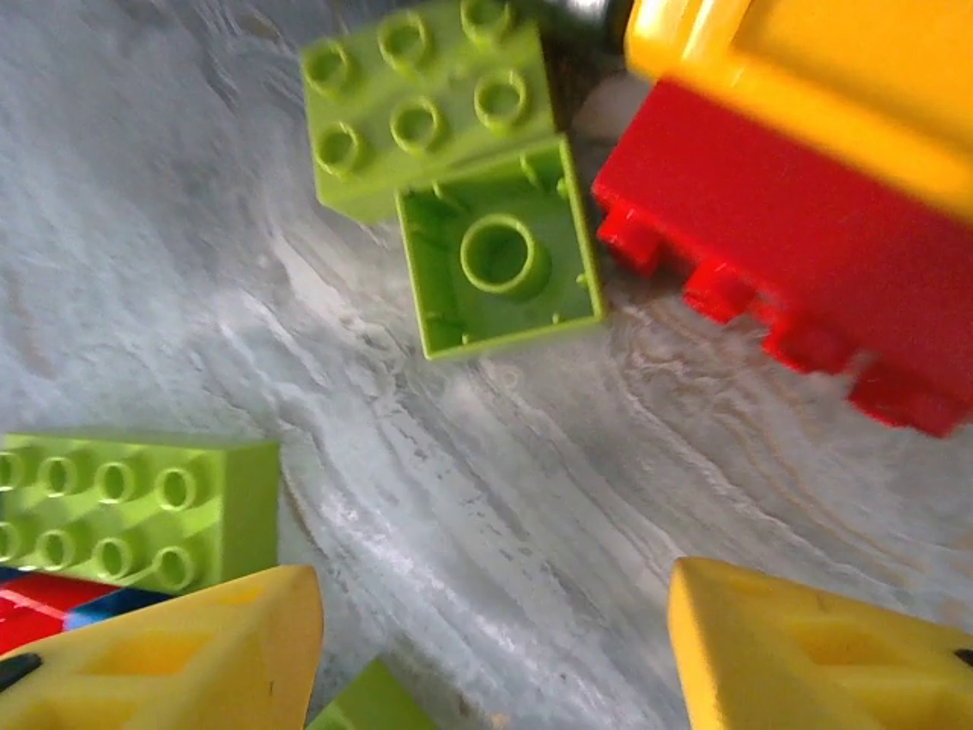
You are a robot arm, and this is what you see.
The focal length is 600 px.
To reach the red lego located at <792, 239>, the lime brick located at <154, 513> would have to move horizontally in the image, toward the right.
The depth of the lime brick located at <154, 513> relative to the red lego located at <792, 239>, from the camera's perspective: farther.
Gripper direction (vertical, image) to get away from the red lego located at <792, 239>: down.
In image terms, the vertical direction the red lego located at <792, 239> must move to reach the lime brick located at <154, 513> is down.
